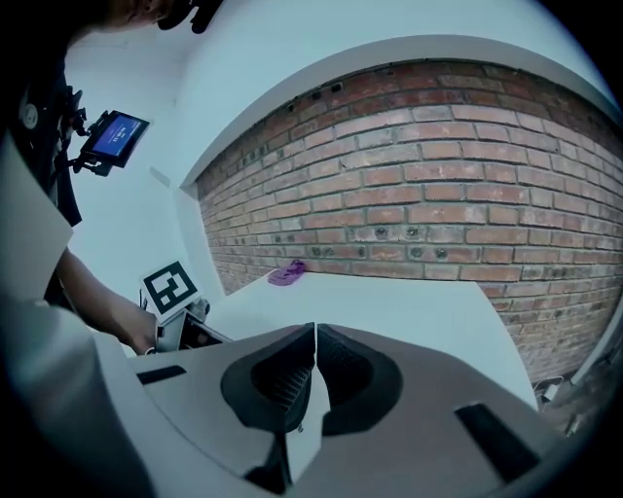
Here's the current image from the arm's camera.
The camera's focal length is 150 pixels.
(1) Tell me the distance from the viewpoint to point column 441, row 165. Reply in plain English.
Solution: From the viewpoint of this photo, point column 441, row 165 is 0.292m away.
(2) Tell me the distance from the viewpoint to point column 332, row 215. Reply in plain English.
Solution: From the viewpoint of this photo, point column 332, row 215 is 0.497m away.
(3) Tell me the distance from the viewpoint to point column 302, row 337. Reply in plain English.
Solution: From the viewpoint of this photo, point column 302, row 337 is 0.088m away.
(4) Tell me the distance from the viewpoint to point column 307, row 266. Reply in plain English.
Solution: From the viewpoint of this photo, point column 307, row 266 is 0.620m away.
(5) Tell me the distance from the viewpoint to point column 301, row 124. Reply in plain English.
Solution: From the viewpoint of this photo, point column 301, row 124 is 0.444m away.
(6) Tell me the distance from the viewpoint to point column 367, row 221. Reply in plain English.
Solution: From the viewpoint of this photo, point column 367, row 221 is 0.444m away.
